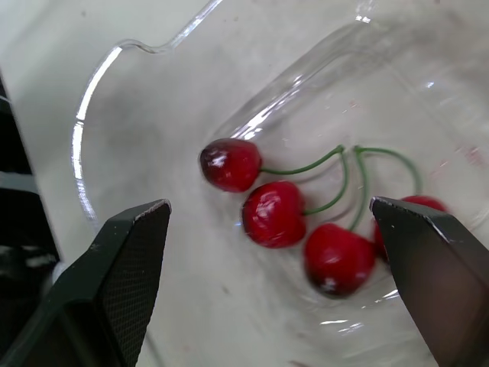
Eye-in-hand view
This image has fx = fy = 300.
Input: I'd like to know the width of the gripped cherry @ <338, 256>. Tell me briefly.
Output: Somewhere near 1.1 inches.
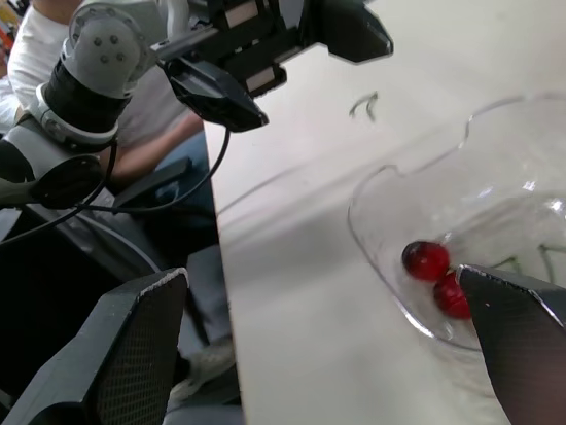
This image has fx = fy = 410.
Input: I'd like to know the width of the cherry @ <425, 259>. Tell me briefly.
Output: Somewhere near 1.2 inches.
